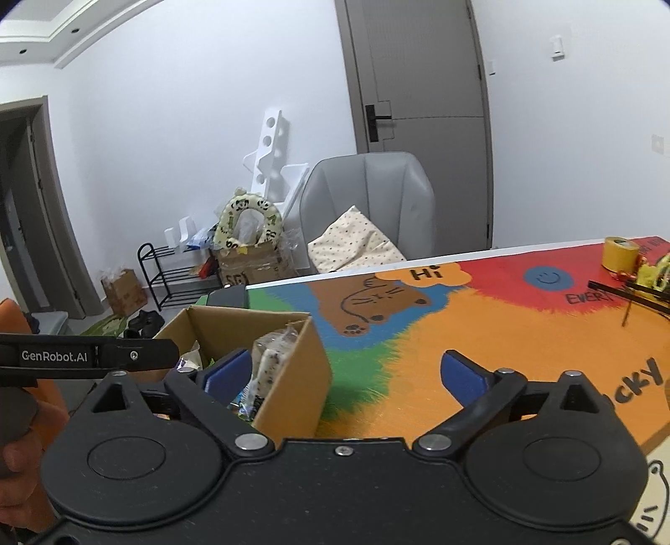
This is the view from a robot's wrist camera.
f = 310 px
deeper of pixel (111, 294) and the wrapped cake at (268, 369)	pixel (111, 294)
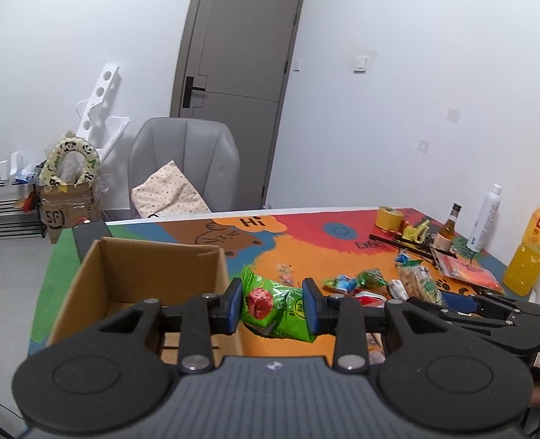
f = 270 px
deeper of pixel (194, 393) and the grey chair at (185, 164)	the grey chair at (185, 164)
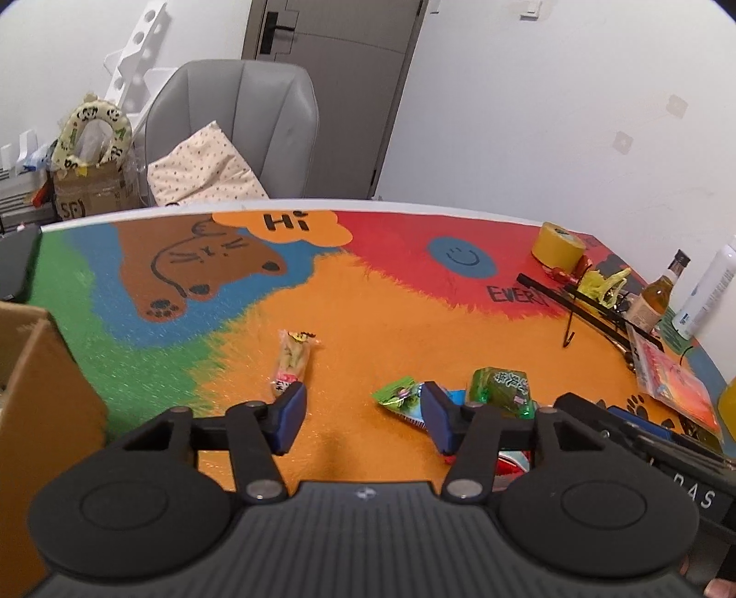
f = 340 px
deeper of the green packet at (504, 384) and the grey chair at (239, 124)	the grey chair
